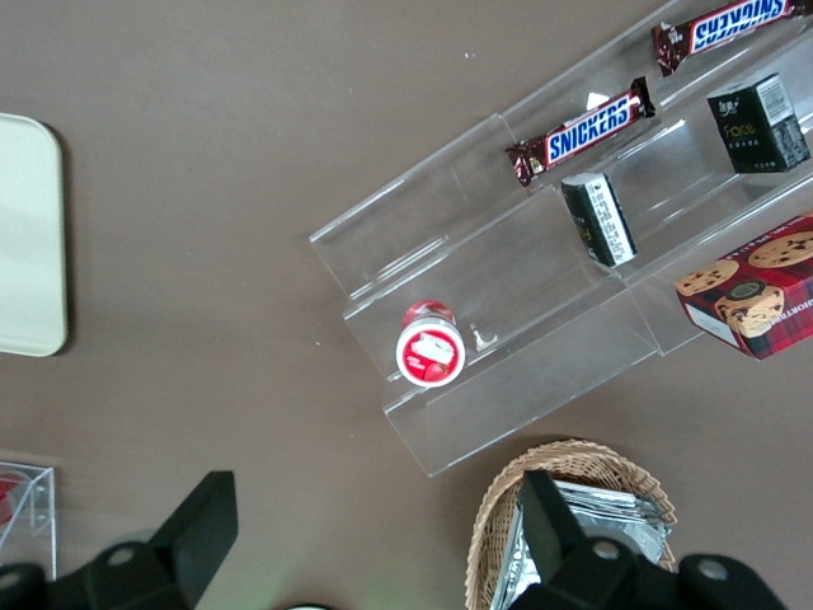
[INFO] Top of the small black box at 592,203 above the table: 14.5 cm
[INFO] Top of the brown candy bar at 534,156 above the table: 5.3 cm
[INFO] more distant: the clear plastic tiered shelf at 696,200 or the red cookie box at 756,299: the clear plastic tiered shelf
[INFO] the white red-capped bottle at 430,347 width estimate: 5.1 cm
